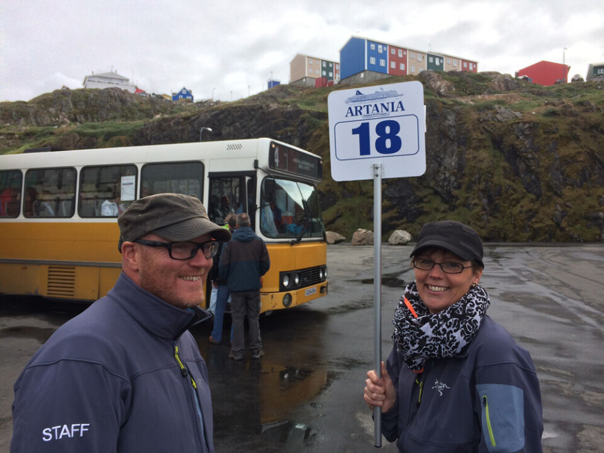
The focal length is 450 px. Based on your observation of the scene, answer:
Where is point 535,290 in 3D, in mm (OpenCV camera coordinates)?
(6171, 1703, 11984)

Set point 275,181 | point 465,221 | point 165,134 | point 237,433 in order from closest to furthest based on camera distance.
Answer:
point 237,433, point 275,181, point 465,221, point 165,134

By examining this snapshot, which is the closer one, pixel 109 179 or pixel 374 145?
pixel 374 145

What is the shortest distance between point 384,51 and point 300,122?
1251 inches

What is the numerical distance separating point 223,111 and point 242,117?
7.77 feet

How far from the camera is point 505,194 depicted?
3409 cm

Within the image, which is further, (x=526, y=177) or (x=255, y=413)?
(x=526, y=177)

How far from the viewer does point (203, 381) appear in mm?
1884

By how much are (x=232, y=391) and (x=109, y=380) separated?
4.31 metres

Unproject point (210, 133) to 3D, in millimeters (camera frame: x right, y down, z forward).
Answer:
(-9757, -9891, 48375)

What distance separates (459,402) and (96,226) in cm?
871

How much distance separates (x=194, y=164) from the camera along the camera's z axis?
8.47 meters

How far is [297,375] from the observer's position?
5938mm

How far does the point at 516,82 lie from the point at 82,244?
228 ft

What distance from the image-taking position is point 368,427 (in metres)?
4.45

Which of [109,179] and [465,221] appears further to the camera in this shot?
[465,221]

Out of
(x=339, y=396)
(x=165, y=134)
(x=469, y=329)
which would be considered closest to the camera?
(x=469, y=329)

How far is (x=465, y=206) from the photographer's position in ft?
115

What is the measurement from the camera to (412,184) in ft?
122

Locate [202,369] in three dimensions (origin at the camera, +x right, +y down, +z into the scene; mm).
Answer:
(-432, 624, 1979)

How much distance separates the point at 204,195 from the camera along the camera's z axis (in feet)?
27.2

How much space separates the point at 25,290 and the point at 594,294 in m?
13.3

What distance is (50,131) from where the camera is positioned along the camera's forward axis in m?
58.9
